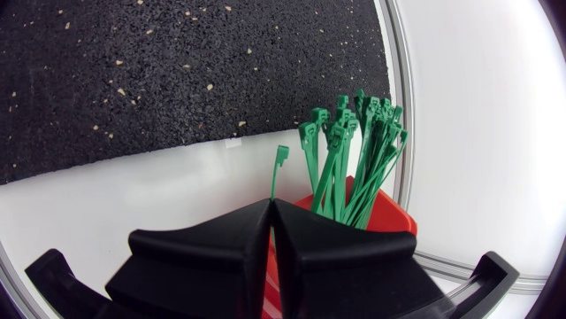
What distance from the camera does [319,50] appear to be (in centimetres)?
20.0

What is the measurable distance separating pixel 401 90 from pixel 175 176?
460 mm

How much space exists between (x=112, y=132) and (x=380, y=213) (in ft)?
0.773

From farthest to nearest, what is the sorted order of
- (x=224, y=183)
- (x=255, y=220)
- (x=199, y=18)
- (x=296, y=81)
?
(x=296, y=81)
(x=224, y=183)
(x=199, y=18)
(x=255, y=220)

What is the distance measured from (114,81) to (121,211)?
9.1 cm

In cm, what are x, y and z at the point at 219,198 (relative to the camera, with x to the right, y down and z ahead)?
(-4.6, 4.2, 16.2)

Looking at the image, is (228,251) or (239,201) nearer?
(228,251)

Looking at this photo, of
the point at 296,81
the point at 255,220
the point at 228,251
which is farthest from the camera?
the point at 296,81

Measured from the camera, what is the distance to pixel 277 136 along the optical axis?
191 mm

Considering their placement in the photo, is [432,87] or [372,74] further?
[432,87]

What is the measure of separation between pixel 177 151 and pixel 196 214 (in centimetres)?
5.4

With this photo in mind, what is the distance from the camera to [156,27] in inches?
4.08

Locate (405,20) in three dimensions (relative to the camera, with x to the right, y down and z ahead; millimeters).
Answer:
(326, -321, 345)

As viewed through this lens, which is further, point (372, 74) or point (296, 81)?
point (372, 74)

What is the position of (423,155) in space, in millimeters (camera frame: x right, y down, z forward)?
(361, 15, 393)

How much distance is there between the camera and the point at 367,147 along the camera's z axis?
0.144 meters

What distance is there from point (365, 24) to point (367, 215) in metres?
0.295

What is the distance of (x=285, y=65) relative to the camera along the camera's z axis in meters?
0.174

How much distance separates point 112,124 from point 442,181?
1.883 feet

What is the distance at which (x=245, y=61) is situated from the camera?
150 millimetres

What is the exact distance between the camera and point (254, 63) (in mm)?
155

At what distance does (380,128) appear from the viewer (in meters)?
0.137

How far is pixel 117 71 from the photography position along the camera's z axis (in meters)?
0.094
